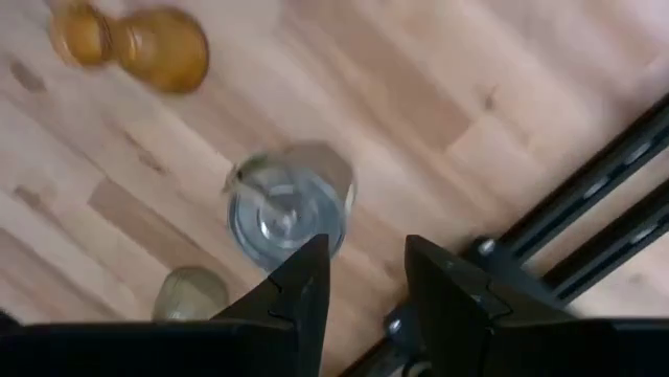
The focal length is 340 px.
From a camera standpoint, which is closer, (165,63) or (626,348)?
(626,348)

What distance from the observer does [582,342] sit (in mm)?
39

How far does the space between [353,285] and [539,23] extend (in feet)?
0.828

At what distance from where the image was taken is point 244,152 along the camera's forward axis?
287 millimetres

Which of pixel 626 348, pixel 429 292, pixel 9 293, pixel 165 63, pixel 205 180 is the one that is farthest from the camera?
pixel 9 293

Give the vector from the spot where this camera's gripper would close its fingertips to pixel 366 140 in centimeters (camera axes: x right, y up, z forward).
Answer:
(1.0, 5.7, 16.6)

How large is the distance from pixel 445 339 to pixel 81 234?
0.382m

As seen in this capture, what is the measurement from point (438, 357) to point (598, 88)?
260 millimetres

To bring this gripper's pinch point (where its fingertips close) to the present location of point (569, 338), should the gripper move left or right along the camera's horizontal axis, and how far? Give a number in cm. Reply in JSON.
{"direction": "right", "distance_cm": 1.7}

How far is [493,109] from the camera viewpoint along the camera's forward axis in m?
0.258

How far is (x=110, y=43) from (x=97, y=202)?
0.606ft

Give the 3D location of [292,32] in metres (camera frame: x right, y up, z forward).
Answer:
(-0.038, 0.120, 0.260)

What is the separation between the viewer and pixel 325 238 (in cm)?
10.0

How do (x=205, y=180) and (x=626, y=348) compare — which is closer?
(x=626, y=348)

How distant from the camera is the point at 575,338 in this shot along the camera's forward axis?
40mm

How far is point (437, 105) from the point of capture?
0.262m

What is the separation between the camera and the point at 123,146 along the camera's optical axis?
0.302 meters

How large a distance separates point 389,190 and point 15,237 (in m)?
0.382

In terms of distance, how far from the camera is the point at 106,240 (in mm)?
331

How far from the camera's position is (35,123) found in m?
0.306

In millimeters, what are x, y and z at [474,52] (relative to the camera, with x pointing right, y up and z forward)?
(98, 100, 249)

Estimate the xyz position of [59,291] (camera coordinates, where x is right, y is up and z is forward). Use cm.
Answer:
(-30.0, -11.0, 35.6)

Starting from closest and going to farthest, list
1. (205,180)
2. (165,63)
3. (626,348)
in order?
(626,348)
(165,63)
(205,180)

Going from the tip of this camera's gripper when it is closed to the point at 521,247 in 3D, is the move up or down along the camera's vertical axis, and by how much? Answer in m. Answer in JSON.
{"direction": "down", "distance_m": 0.028}

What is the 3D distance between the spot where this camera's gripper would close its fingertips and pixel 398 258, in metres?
0.192

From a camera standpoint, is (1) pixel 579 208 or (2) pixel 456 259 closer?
(2) pixel 456 259

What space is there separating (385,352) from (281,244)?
15.7 centimetres
